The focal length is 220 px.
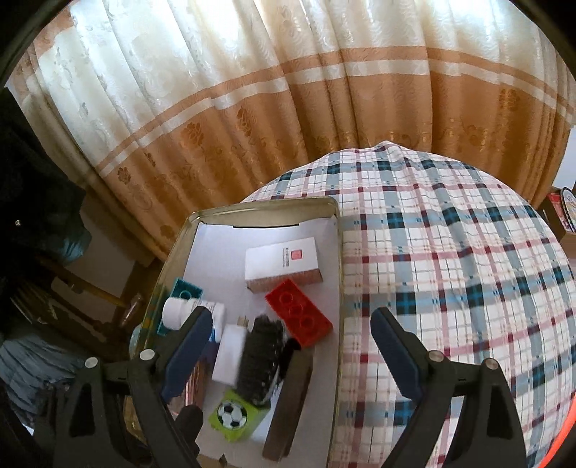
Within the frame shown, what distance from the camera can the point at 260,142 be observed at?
0.552 m

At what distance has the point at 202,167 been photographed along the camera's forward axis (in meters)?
0.616

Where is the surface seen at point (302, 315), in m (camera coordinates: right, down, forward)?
(0.010, 0.058, 0.187)

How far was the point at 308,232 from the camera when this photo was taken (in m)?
0.267

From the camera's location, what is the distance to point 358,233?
25.6cm

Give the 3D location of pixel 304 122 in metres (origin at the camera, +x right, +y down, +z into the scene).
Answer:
(0.034, -0.308, 0.483)

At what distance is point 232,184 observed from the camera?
2.364 feet

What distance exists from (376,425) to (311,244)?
18.7cm

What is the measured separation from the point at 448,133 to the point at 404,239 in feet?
1.344

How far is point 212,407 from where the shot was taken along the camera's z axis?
0.164m

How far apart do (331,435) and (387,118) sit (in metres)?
0.557

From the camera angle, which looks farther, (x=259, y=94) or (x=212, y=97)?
(x=259, y=94)

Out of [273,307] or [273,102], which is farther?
[273,102]

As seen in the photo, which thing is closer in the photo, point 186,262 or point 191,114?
point 186,262

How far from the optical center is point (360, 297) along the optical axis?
21.2 centimetres

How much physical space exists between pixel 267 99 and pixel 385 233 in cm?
43.4

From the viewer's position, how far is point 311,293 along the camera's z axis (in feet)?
0.719

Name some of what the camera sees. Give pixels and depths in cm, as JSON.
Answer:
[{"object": "white charger", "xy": [229, 356], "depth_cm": 15.9}, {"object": "brush", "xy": [259, 360], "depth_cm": 15.1}]
